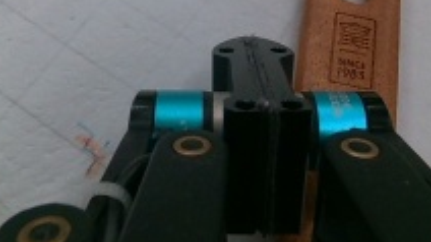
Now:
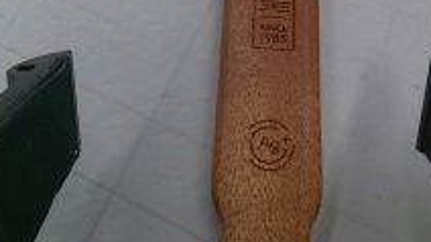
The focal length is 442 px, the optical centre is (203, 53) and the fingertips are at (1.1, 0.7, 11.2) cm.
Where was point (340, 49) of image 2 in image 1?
[416, 94]
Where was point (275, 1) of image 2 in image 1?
[354, 35]
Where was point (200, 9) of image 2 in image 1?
[273, 34]
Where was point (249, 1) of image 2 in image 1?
[327, 32]
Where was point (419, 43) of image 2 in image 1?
out of view
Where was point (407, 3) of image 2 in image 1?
out of view
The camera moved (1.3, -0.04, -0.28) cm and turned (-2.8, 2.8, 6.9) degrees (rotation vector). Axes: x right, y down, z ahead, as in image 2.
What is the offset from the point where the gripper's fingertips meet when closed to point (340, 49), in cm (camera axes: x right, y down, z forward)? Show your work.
Match in image 1: (416, 94)
Lens distortion: small
With the camera's turn undone = (416, 94) rotated by (2.8, -2.8, -6.9) degrees = (392, 48)
Parallax in x = 392 - 340 = 52 px
Pixels from centre = 392 - 203 = 189 px
Depth = (focal length * move right - pixels from centre * move ahead) / parallax = (442 * 1.3 - 189 * (-0.28)) / 52 = (574.6 - (-52.92)) / 52 = 627.52 / 52 = 12.1 cm
Right of the camera = (x - centre x) * depth / focal length = (340 - 203) * 12.1 / 442 = 3.8 cm
Down from the camera = (y - centre y) * depth / focal length = (49 - 53) * 12.1 / 442 = -0.1 cm
From the fingertips = (right, down, depth) - fingertips = (3.8, -0.1, 12.1) - (1.1, 0.7, 11.2) = (2.7, -0.8, 0.9) cm
If I closed now, would that point be between the fingertips? maybe
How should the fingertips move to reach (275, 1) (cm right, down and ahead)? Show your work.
Match in image 1: (354, 35)
Lens distortion: small
With the camera's turn undone = (354, 35) rotated by (2.8, -2.8, -6.9) degrees = (326, -3)
Parallax in x = 326 - 275 = 51 px
Pixels from centre = 326 - 203 = 123 px
Depth = (focal length * move right - pixels from centre * move ahead) / parallax = (442 * 1.3 - 123 * (-0.28)) / 51 = (574.6 - (-34.44)) / 51 = 609.04 / 51 = 11.9 cm
Right of the camera = (x - centre x) * depth / focal length = (275 - 203) * 11.9 / 442 = 1.9 cm
Down from the camera = (y - centre y) * depth / focal length = (1 - 53) * 11.9 / 442 = -1.4 cm
From the fingertips = (right, down, depth) - fingertips = (1.9, -1.4, 11.9) - (1.1, 0.7, 11.2) = (0.8, -2.1, 0.7) cm
If I closed now, would that point be between the fingertips? maybe
